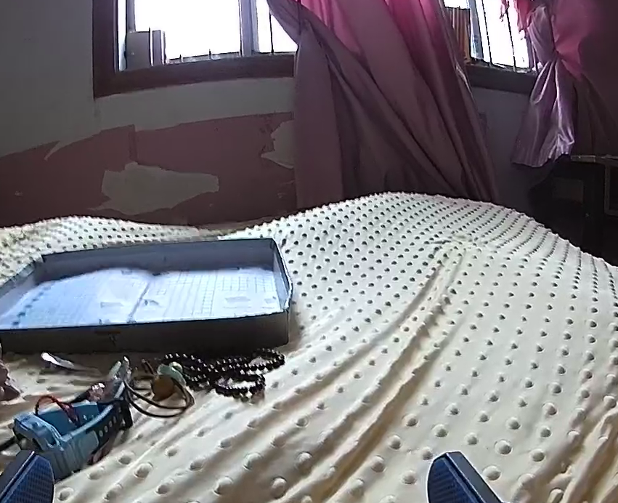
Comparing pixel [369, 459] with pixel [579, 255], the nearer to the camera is pixel [369, 459].
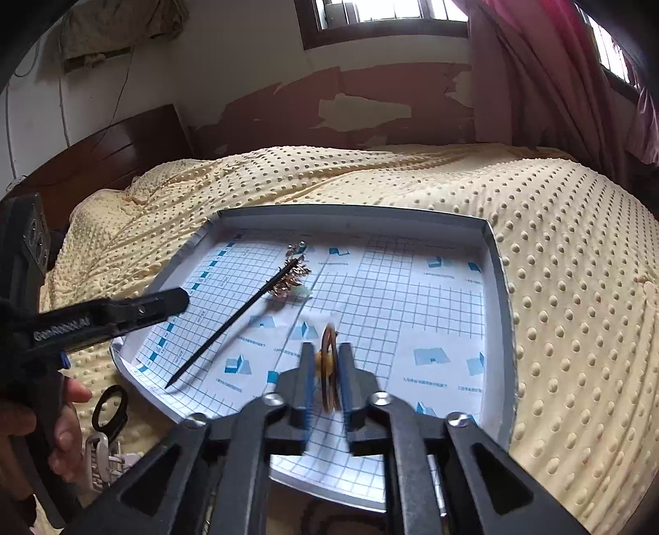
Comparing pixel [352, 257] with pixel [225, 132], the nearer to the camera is pixel [352, 257].
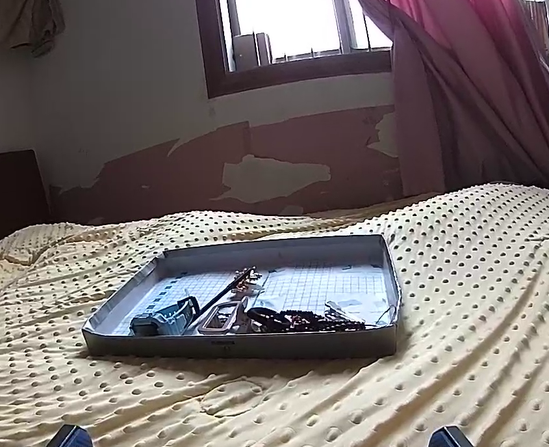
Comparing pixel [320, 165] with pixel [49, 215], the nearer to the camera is pixel [320, 165].
